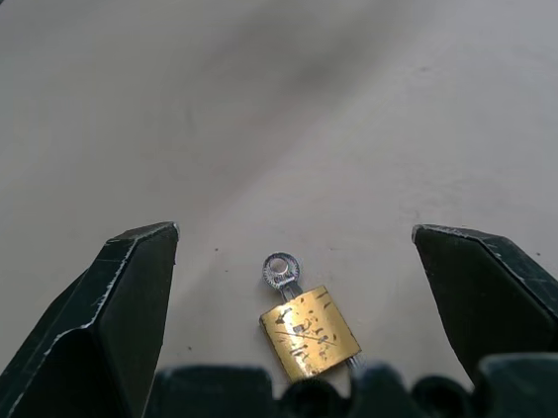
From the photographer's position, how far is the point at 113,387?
6.1 centimetres

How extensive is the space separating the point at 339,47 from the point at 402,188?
7.8 cm

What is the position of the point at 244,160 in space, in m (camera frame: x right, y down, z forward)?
(-0.013, -0.019, 0.149)

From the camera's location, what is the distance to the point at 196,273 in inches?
4.97

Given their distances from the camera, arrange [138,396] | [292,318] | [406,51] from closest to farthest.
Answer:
[138,396] < [292,318] < [406,51]

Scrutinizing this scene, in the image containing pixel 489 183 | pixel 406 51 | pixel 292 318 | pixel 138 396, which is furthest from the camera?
pixel 406 51

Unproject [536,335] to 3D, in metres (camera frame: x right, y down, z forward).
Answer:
(0.041, 0.020, 0.062)

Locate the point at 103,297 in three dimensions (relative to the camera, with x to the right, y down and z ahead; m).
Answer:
(-0.028, 0.014, 0.061)

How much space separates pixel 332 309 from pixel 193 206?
61 mm

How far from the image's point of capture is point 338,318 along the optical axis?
0.112m

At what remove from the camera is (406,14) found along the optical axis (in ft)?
0.637

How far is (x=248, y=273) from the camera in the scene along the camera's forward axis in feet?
0.417

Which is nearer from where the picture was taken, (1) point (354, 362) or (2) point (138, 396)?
(2) point (138, 396)

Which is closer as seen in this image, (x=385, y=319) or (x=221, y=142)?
(x=385, y=319)

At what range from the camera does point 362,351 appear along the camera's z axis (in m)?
0.116

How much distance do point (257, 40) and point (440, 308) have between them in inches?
5.67

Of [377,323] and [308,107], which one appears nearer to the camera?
[377,323]

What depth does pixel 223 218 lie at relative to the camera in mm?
136

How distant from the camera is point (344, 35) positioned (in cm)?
18.5

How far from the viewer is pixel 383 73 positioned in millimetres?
174

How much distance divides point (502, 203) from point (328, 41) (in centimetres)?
10.4

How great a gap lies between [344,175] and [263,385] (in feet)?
0.343
